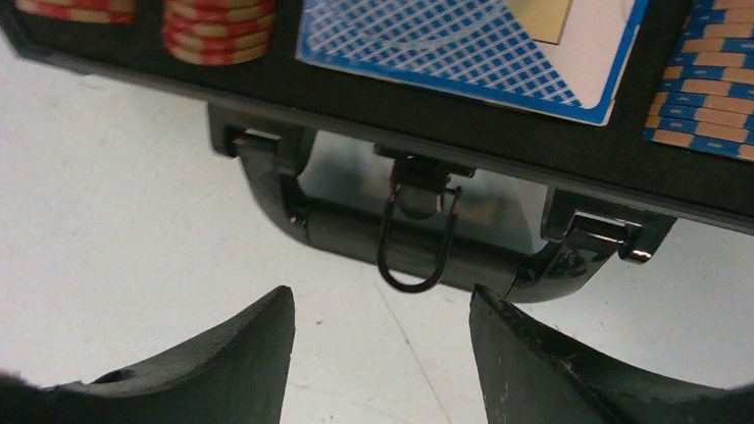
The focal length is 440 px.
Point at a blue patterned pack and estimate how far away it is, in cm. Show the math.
Pixel: (531, 55)
Edges: (307, 62), (624, 62)
Span in the image = 624 - 307 = 317 px
True span ≈ 8.8 cm
Distance = focal length * true span / span in the image = 440 * 8.8 / 317 = 12.2 cm
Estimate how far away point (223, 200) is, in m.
0.216
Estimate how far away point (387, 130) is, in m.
0.140
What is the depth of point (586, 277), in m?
0.161
